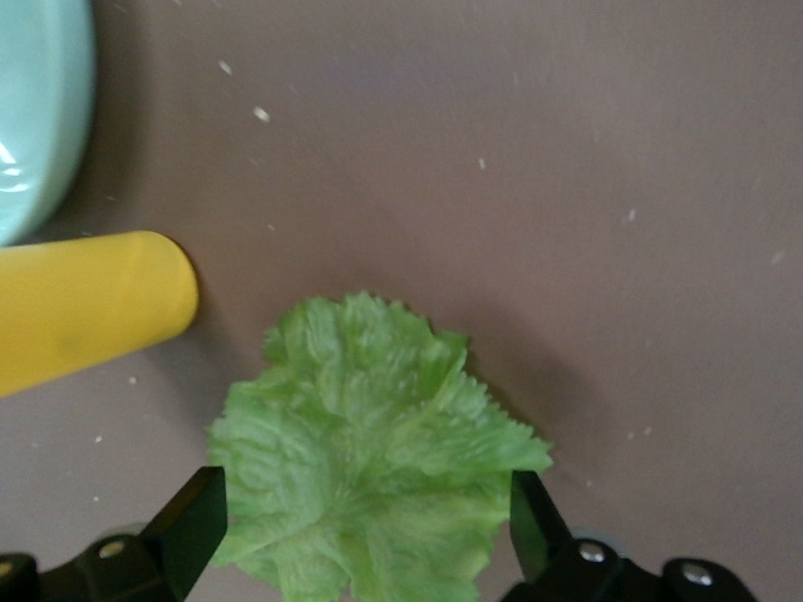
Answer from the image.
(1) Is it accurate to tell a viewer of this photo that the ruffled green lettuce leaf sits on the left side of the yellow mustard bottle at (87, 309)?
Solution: no
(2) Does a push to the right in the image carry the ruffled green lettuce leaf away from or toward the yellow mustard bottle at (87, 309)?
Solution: away from
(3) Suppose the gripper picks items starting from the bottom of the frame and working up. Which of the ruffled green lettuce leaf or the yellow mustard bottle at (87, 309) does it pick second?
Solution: the yellow mustard bottle
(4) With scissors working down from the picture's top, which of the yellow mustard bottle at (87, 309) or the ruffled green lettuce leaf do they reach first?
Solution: the yellow mustard bottle
